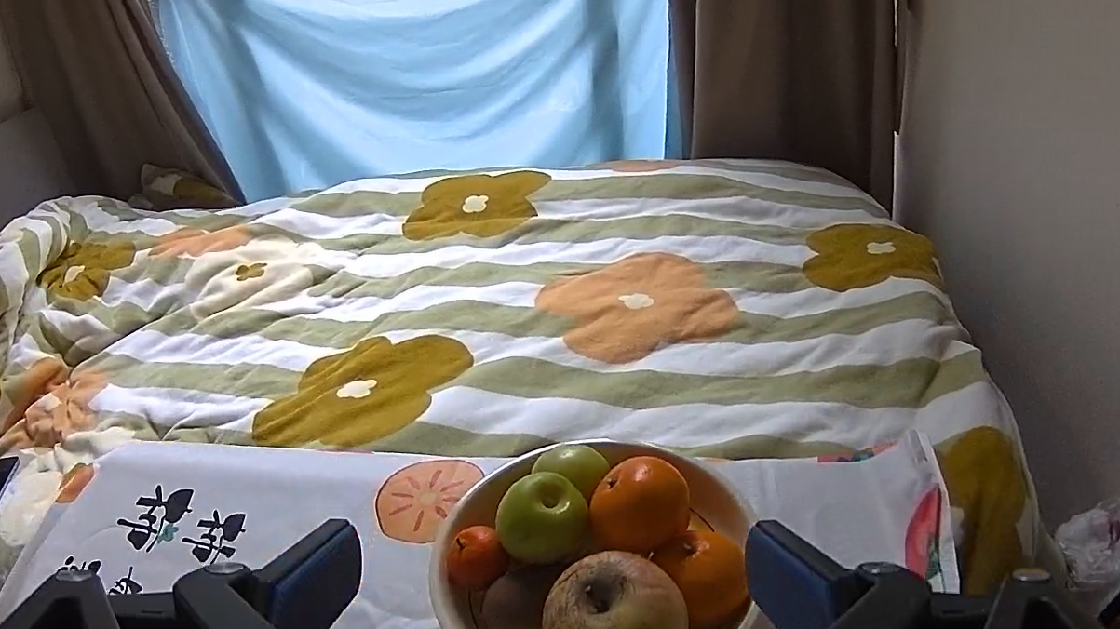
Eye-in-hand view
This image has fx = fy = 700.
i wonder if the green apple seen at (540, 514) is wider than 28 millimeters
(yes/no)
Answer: yes
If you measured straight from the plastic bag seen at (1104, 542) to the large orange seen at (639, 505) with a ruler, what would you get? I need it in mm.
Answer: 706 millimeters
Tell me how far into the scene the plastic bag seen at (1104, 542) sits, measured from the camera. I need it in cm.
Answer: 63.2 centimeters
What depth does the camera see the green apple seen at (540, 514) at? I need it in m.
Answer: 0.380 meters
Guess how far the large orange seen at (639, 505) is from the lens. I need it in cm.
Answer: 37.4 centimeters
